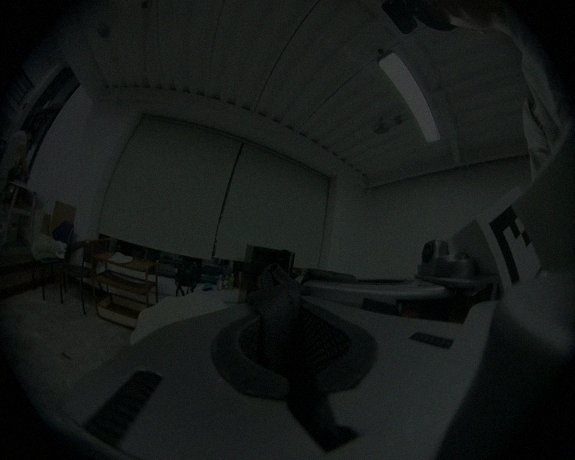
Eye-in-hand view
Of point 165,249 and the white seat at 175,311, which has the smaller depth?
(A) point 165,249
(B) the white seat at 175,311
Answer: B
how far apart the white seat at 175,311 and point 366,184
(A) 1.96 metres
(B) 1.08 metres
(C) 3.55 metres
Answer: C
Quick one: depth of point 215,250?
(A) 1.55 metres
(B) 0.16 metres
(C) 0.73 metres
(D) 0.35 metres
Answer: A
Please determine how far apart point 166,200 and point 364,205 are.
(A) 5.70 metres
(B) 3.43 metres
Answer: B
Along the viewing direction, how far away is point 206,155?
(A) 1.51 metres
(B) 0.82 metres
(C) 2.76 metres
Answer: A
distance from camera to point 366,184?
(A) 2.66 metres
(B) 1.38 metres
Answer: A
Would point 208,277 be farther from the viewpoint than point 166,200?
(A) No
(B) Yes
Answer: B
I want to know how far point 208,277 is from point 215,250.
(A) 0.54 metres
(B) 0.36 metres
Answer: A
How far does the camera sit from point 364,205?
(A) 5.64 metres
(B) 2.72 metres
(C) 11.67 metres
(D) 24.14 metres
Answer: B
